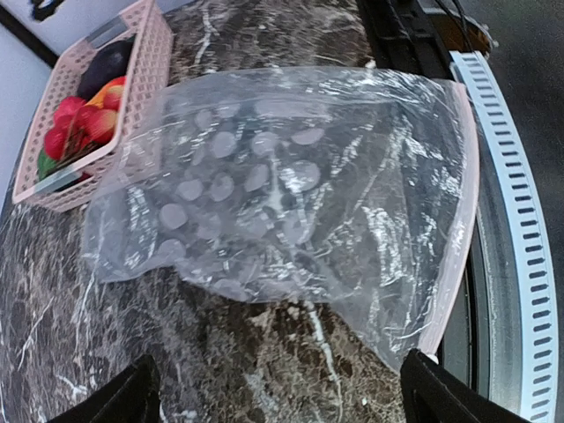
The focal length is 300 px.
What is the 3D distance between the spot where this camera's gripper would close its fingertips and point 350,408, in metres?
0.15

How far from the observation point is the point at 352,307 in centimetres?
22.0

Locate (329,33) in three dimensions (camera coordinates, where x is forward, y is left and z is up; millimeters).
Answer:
(318, -66, 217)

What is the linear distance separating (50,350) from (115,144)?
0.971ft

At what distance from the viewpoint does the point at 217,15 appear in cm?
40.2

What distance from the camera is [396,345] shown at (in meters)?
0.20

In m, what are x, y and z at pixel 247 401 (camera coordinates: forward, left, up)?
(0.218, 0.023, -0.157)

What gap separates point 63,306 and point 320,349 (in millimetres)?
321

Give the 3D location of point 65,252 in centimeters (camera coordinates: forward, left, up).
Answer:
(33.5, 27.9, -5.3)

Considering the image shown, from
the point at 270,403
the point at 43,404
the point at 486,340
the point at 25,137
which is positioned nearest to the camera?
the point at 486,340

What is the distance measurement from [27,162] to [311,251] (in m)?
0.39

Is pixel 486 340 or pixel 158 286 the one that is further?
pixel 158 286

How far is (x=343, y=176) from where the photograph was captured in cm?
25.5

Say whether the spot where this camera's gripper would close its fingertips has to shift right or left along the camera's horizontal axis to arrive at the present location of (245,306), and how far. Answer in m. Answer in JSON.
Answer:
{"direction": "left", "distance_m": 0.027}

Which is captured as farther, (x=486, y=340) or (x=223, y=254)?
(x=223, y=254)

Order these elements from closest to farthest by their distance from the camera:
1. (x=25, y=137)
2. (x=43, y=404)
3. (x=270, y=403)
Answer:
1. (x=270, y=403)
2. (x=43, y=404)
3. (x=25, y=137)

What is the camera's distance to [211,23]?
398mm

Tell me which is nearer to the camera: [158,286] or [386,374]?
[386,374]

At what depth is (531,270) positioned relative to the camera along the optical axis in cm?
17.9

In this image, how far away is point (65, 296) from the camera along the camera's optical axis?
1.026 feet

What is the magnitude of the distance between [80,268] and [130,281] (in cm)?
9.4

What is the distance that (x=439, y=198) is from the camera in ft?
0.69

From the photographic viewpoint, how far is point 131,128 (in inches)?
10.54

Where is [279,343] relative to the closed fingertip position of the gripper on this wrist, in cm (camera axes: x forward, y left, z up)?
(13.5, -0.2, -5.0)

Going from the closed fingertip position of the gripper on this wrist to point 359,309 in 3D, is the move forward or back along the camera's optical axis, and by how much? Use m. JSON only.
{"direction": "forward", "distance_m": 0.125}

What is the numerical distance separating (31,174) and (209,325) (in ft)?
1.04

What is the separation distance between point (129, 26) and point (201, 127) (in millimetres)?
278
